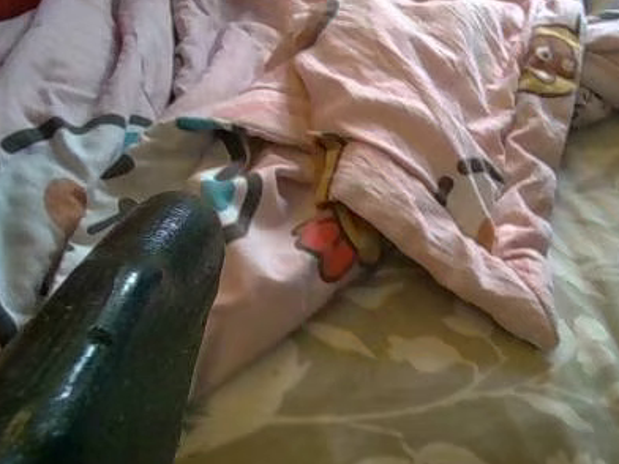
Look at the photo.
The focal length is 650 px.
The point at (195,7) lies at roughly 23 inches from the camera.
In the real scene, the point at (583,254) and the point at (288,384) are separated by 9 inches, point to point.
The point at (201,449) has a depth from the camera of 14 inches.
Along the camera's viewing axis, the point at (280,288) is 14 inches out.
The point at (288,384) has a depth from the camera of 14 inches.
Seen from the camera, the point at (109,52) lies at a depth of 19 inches.
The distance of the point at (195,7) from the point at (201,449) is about 15 inches.
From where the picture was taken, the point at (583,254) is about 17 inches away.
